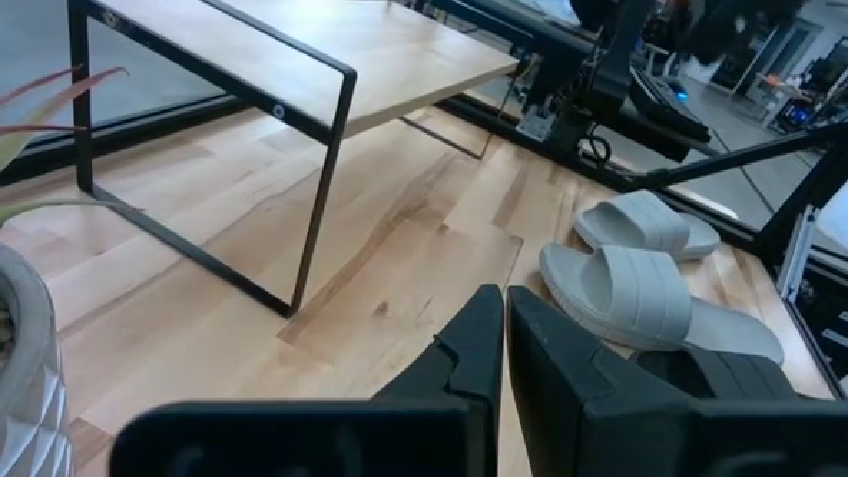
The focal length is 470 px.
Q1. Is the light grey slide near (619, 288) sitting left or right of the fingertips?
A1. Right.

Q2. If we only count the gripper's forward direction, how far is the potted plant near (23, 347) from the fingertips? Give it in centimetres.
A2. About 1.9 centimetres.

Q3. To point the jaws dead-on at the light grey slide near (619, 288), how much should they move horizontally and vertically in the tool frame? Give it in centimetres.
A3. 13.1 centimetres right; 14.3 centimetres down.

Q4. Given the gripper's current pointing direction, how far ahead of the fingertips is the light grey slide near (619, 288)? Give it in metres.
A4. About 0.280 metres.

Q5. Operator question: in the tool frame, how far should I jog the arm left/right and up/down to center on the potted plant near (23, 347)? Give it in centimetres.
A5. 14.1 centimetres left; 2.6 centimetres down.

